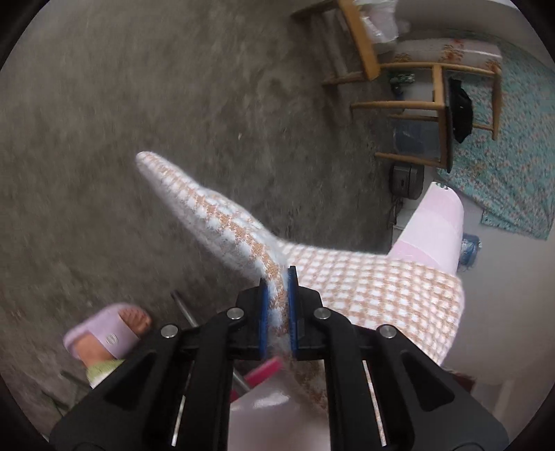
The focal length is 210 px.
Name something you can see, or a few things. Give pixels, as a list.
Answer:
- sleeve (208, 208)

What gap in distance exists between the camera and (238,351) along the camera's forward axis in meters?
0.061

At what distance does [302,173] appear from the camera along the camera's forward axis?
2.116ft

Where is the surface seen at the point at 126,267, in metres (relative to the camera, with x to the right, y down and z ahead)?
(-0.318, 0.097, 0.353)

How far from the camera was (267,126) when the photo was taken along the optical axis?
0.514 metres

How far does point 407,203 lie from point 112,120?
1824 mm

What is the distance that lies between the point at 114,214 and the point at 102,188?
0.058 meters

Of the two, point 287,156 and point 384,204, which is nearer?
point 287,156

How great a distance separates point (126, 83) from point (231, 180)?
1.094 feet

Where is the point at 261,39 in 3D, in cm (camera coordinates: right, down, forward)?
(-4.6, -48.4, 41.1)

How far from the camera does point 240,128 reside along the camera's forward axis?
0.465 metres

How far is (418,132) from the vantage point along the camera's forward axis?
1.043 meters

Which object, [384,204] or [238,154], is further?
[384,204]

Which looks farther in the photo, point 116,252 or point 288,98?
point 288,98

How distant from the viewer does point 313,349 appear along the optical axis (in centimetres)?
6.2

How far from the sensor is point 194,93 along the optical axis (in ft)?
1.197

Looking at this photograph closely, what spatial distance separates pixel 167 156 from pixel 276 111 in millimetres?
308

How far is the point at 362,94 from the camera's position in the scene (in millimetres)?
790
